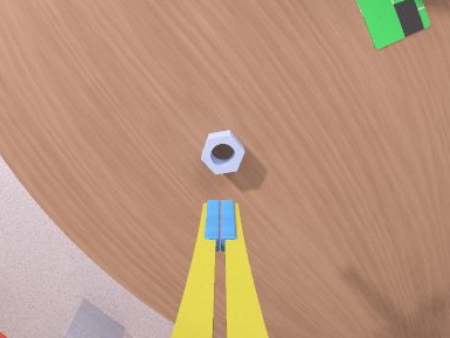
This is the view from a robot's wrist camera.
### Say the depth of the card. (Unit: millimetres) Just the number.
196

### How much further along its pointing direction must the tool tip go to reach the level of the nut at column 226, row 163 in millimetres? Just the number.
93

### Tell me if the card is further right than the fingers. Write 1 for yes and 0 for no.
1

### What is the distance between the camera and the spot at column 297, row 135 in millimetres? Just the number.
229

